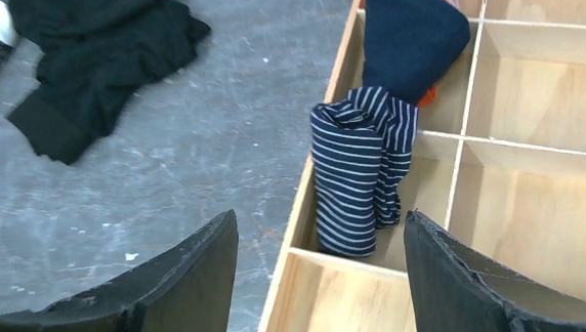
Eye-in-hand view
How far away from the viewer does the navy striped rolled underwear at (360, 174) sit in inches? A rough figure will do. Digits only.
12
What's the depth to pixel (222, 223) in inches? A rough figure will do. Digits only.
5
Determine the distance from the plain navy roll at (411, 26) to pixel (264, 312). (in inches) A rough figure will do. Digits only.
10
